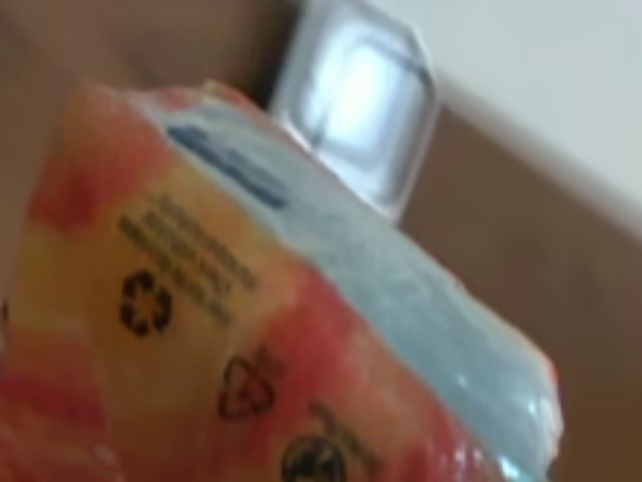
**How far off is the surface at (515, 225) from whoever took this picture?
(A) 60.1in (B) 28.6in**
B

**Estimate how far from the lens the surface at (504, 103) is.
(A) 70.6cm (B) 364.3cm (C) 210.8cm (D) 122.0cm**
A

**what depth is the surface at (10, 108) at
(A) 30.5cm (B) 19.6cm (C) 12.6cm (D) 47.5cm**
D

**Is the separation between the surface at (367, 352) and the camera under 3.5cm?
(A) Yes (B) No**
B

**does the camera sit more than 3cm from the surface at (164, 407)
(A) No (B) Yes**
B

